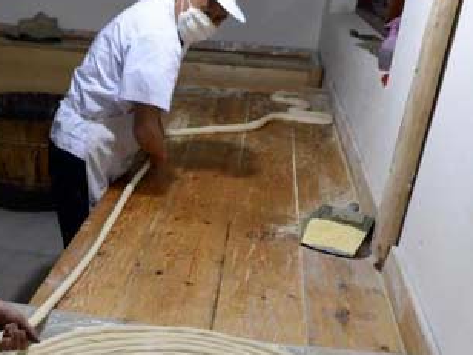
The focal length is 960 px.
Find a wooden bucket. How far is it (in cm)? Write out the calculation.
Position in the image: (11, 146)
Endpoints: (5, 92), (19, 206)
Span in pixels = sqrt((19 - 5)^2 + (206 - 92)^2) = 115 px
Actual span: about 49.2 cm
Depth = focal length * actual span / span in pixels = 960 * 49.2 / 115 = 410.7 cm
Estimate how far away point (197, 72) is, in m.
4.24
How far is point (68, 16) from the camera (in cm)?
483.0
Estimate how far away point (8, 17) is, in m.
4.88
